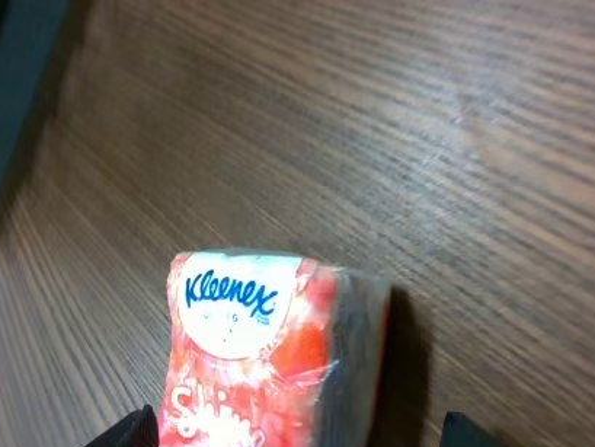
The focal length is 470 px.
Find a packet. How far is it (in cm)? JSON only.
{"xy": [278, 315], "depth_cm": 10.2}
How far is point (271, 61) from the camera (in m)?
0.16
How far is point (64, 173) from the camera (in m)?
0.24
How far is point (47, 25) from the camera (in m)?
0.26
